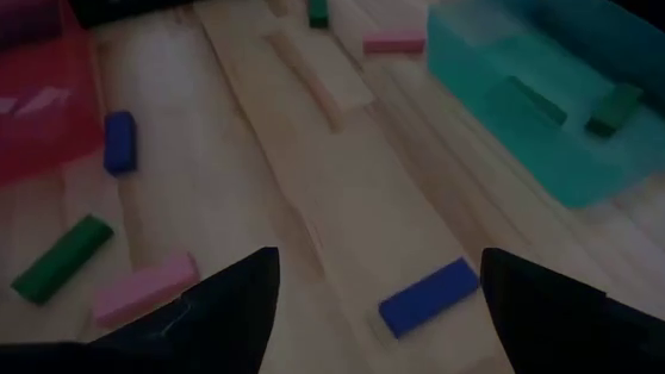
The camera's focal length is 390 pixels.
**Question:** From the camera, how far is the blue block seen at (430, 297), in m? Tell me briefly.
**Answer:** Around 0.277 m.

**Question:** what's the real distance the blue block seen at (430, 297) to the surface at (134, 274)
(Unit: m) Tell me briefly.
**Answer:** Around 0.226 m.

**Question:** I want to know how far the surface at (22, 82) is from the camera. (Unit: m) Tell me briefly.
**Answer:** Roughly 0.462 m from the viewpoint.

